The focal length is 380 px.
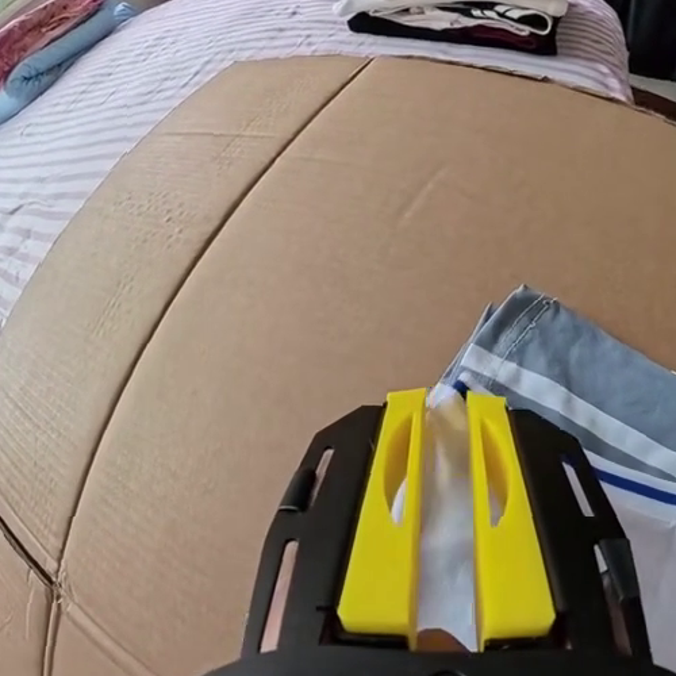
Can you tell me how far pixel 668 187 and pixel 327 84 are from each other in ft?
1.896

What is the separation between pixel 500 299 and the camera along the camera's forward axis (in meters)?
0.351

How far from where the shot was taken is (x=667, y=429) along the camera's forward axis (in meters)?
0.237

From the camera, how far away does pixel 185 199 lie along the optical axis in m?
0.544

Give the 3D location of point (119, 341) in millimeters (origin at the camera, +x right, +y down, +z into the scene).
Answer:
(-274, -4, 450)

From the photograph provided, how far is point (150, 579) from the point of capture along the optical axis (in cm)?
31.3

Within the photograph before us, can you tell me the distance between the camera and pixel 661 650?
15.8 centimetres

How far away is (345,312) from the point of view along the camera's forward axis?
385mm

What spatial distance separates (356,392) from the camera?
343 millimetres

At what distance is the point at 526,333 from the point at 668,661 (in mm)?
323

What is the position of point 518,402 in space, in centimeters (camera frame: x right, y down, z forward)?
(14.3, 4.9, 27.8)

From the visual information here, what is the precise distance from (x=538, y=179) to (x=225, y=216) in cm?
40.2

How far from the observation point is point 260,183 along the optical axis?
51.6 centimetres

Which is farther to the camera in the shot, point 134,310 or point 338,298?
point 134,310

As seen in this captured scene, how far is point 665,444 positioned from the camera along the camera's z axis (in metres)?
0.232

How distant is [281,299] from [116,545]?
12.34 inches

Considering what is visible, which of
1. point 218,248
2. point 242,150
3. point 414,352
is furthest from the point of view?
point 242,150

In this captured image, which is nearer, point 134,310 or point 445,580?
point 445,580

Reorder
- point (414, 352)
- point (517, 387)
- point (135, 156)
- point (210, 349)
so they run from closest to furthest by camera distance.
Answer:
point (517, 387), point (414, 352), point (210, 349), point (135, 156)

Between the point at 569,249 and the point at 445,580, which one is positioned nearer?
the point at 445,580

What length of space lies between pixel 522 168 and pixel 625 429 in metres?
0.346

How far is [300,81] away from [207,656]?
84.9 cm

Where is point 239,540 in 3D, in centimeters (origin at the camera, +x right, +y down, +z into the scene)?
(-9.5, 17.3, 30.9)
